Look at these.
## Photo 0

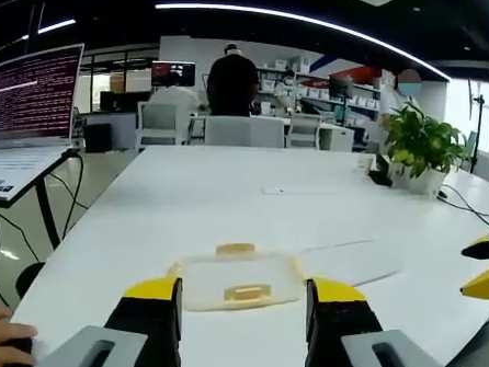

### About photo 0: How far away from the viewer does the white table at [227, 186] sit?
0.67 meters.

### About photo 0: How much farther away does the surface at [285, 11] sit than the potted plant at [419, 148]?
2.75 meters.

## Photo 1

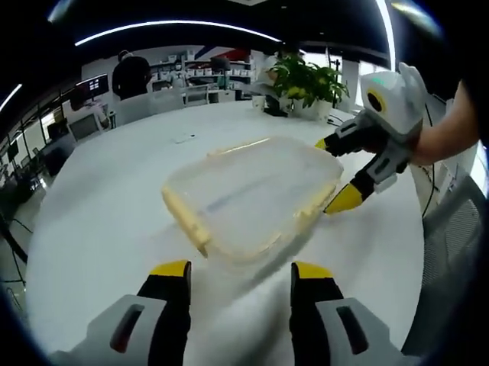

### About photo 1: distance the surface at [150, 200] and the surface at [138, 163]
0.15 meters.

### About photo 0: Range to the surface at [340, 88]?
4.10 meters.

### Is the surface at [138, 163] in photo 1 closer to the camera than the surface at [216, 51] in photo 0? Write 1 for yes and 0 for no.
1

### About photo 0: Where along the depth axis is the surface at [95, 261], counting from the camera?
0.31 meters.

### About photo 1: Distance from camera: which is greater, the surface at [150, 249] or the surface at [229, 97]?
The surface at [229, 97].

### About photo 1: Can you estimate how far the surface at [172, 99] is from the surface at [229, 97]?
2.48 meters.

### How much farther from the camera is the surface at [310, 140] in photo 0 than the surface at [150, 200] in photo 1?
3.14 meters.

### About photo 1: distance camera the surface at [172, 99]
0.88 meters.

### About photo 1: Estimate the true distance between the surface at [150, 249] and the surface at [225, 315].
0.10 meters.

